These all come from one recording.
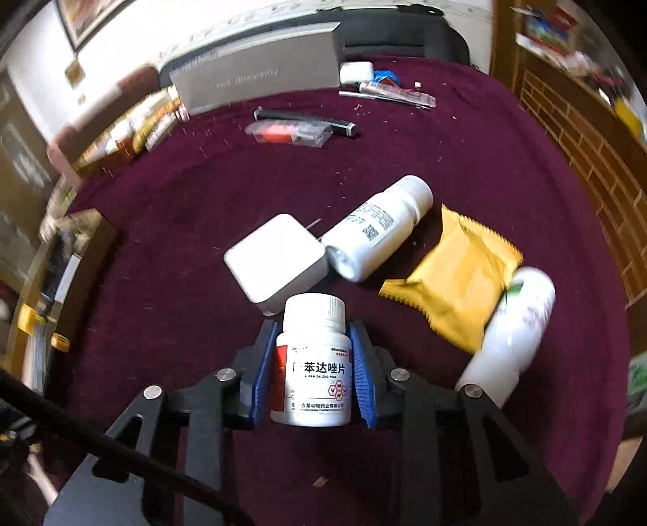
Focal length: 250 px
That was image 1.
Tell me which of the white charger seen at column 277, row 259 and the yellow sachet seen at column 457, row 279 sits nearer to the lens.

The yellow sachet.

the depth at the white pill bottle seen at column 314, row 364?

0.090 metres.

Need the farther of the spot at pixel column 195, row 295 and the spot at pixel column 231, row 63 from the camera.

The spot at pixel column 231, row 63.

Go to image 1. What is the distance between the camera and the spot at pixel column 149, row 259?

0.196 metres.

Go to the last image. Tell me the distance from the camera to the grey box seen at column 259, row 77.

0.293 metres.

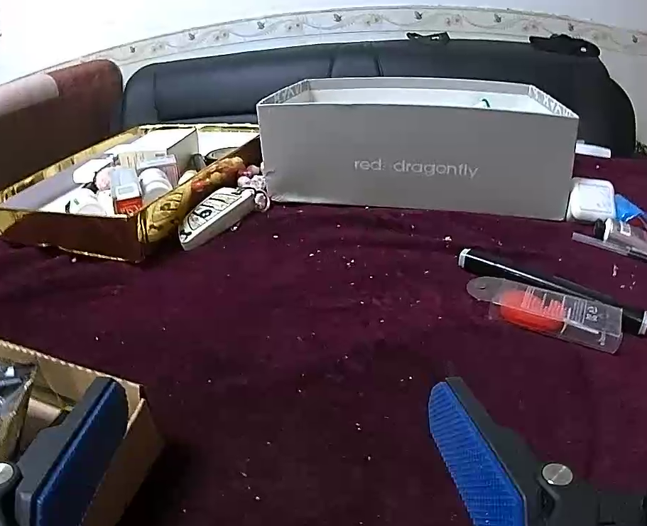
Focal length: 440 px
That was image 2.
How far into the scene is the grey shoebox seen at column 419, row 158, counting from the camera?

0.356 metres.

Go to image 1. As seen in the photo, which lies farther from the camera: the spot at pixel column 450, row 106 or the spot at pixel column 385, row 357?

The spot at pixel column 450, row 106.

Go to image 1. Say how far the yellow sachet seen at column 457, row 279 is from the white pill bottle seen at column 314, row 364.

0.075 metres.

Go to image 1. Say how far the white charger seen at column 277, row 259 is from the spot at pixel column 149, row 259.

0.143 metres.

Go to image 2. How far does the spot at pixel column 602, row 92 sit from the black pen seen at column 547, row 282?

1.275 metres.

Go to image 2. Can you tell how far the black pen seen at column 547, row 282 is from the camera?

0.261 metres.

